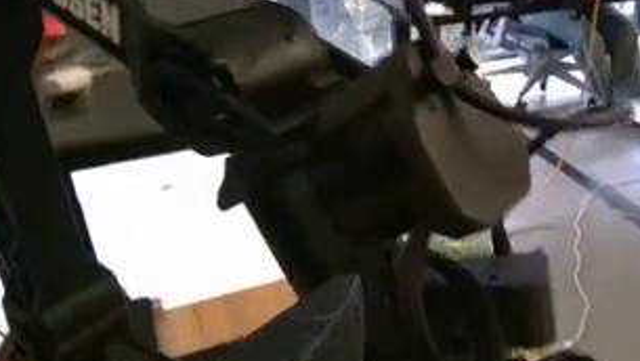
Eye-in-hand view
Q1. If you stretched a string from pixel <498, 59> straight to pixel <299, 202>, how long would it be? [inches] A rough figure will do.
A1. Approximately 149in.

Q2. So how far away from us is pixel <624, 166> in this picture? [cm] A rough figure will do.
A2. I'd estimate 287cm.

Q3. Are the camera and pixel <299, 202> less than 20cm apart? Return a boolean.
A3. False

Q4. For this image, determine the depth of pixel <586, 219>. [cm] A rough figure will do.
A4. I'd say 251cm.

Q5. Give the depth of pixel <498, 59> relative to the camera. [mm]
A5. The depth is 3875mm.

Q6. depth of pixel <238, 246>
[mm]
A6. Roughly 2586mm.

